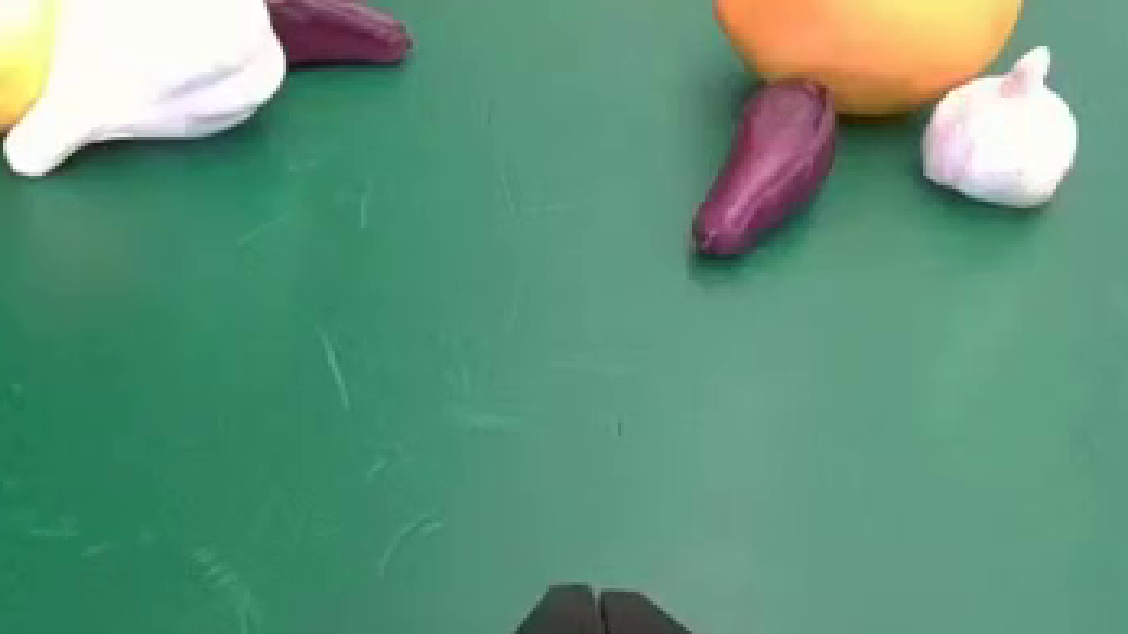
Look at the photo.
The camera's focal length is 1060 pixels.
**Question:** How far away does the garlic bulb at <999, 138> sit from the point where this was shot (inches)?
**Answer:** 9.9 in.

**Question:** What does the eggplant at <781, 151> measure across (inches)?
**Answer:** 0.9 in.

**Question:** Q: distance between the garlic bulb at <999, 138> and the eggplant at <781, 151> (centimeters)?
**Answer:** 5.3 cm.

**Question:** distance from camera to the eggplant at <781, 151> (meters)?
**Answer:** 0.251 m.

